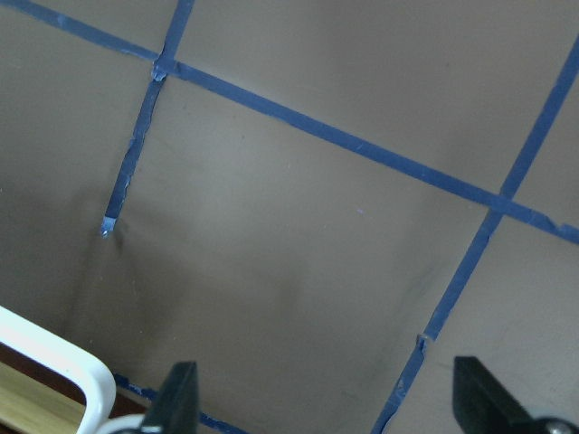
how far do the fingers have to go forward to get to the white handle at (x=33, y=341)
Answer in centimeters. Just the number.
1.8

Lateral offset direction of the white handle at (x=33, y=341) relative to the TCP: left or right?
left

